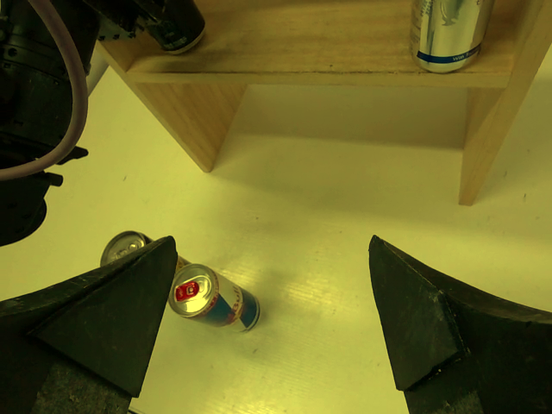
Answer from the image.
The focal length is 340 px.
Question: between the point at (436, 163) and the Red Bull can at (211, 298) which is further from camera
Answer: point at (436, 163)

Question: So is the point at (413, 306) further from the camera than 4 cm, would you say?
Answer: Yes

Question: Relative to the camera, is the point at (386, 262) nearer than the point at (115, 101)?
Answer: Yes

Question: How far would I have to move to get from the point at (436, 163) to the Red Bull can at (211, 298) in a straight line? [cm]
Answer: 34.0

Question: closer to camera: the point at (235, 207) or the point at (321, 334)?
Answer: point at (321, 334)

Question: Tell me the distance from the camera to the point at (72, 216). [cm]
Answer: 59.9

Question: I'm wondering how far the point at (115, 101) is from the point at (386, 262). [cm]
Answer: 75.0

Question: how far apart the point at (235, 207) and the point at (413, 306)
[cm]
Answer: 43.1

